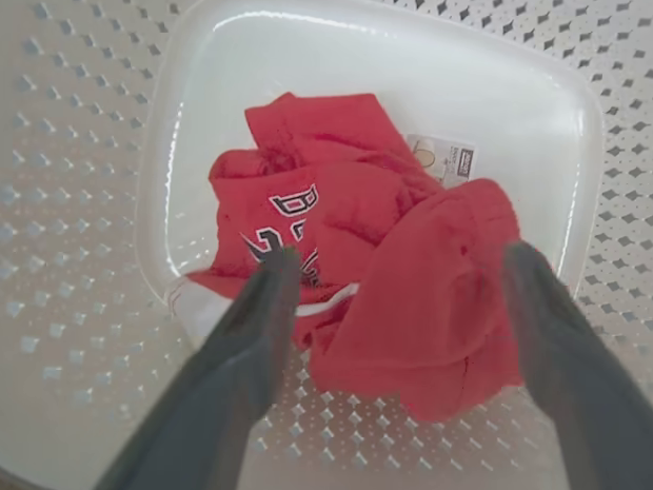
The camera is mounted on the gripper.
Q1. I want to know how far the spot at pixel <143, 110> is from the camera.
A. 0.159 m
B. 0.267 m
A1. B.

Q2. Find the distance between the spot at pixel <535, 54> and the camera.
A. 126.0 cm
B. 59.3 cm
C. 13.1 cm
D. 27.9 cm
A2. D.

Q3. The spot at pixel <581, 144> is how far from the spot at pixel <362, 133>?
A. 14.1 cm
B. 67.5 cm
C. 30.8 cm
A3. A.

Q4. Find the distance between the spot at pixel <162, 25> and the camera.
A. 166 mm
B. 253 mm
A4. B.

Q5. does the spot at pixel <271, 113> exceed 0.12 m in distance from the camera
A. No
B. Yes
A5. B.

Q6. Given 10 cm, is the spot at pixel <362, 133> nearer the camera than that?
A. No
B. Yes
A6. A.

